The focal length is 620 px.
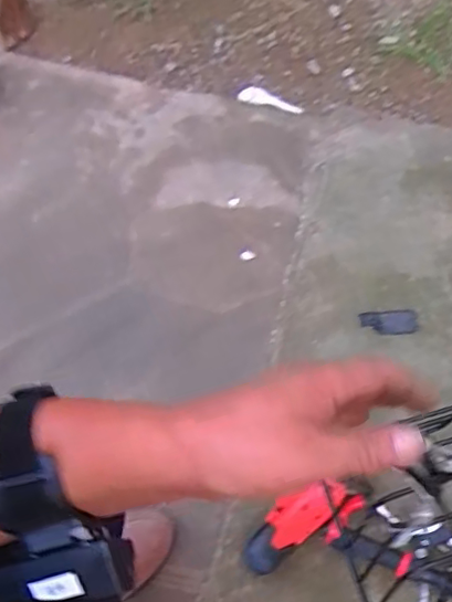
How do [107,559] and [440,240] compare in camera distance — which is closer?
[107,559]

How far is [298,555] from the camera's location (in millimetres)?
781

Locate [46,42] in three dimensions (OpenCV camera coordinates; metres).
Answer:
(-0.322, -0.470, 1.419)

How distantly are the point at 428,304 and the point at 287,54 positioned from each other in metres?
0.568

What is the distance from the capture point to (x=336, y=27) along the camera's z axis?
1.266 meters

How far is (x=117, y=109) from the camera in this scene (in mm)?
1261

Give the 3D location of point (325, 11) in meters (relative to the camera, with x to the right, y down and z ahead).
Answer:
(0.198, -0.517, 1.280)

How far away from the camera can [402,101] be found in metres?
1.160

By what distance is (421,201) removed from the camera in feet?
3.405

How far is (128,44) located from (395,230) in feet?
2.257

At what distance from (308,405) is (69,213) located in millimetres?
902

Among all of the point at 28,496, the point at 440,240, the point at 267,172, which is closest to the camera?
the point at 28,496

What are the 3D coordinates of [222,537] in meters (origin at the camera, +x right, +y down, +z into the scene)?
(-0.006, 0.324, 0.821)

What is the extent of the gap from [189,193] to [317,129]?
0.838 ft

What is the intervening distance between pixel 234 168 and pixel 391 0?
1.504ft

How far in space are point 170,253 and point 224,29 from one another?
494 millimetres

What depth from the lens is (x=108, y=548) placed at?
0.329 metres

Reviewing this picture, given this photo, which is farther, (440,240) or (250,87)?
(250,87)

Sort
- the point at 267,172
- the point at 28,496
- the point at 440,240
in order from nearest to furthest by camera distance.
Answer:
the point at 28,496, the point at 440,240, the point at 267,172

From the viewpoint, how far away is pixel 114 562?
33.1 cm

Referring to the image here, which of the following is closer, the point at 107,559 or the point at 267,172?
the point at 107,559

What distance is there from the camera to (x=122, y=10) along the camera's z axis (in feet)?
4.625

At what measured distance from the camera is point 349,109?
1180 mm
